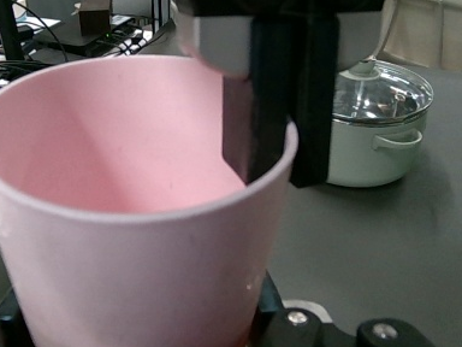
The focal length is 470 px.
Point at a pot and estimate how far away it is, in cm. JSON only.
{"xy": [383, 101], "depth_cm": 72.0}
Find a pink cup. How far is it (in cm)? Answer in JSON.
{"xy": [134, 240], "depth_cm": 7.5}
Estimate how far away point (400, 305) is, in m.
0.580
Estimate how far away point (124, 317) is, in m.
0.087
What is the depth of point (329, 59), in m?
0.104
